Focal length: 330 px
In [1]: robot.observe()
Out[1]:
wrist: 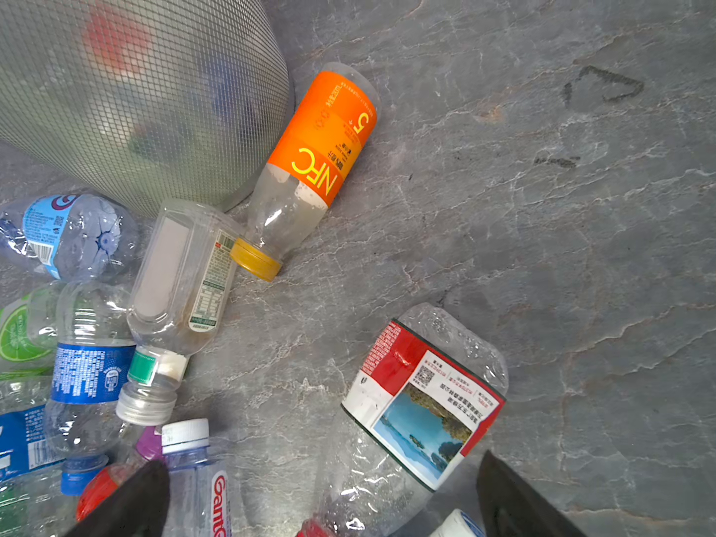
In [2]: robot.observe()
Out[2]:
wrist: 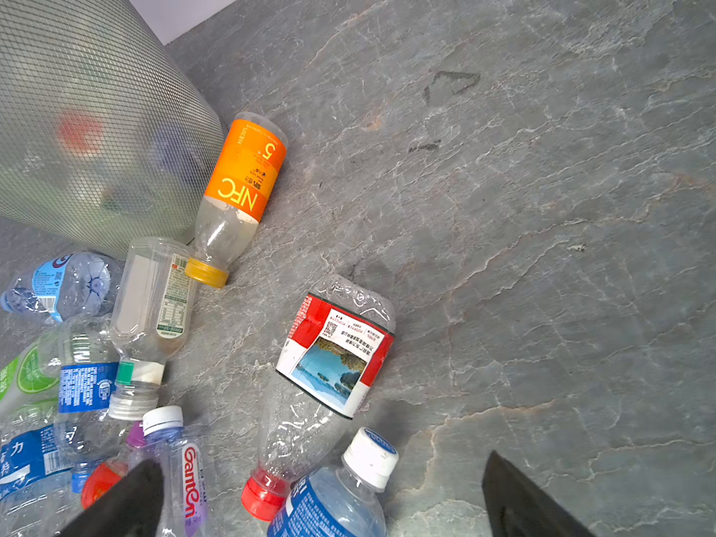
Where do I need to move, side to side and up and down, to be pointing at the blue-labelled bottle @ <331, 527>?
0.007 meters to the right; 0.114 meters down
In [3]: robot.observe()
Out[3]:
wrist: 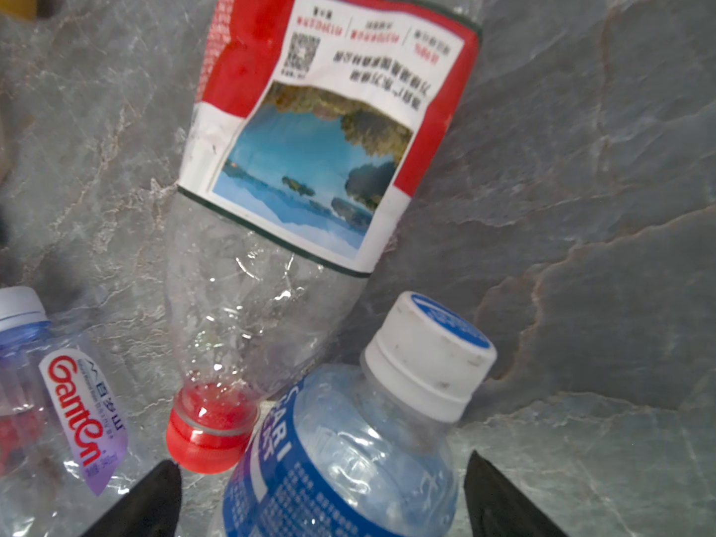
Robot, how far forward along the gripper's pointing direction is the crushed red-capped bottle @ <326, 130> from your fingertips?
0.033 meters
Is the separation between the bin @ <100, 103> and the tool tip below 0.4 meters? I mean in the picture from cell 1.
yes
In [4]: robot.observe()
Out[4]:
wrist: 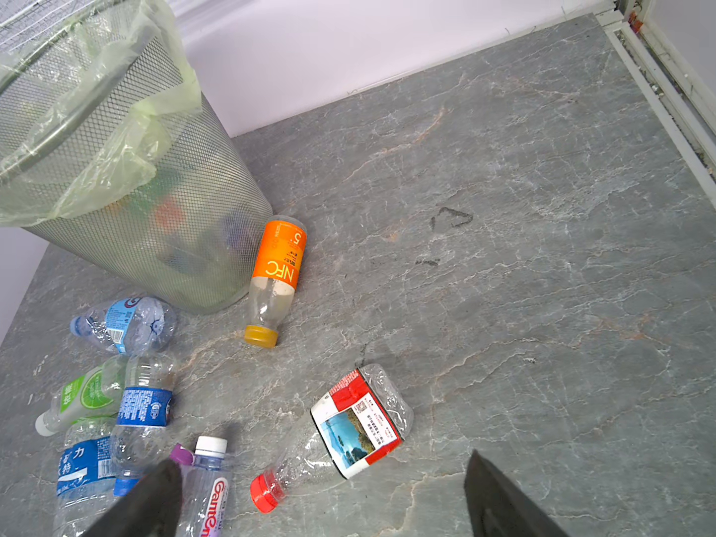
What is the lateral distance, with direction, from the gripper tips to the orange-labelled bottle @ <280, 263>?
0.048 meters to the left
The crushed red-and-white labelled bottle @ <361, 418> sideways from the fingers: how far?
0.040 meters to the right
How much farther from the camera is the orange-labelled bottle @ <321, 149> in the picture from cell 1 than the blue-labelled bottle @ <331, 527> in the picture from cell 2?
0.050 meters
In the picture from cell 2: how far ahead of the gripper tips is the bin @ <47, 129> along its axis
0.208 meters
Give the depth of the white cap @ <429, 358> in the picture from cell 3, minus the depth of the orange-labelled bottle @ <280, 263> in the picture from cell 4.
-0.335 meters
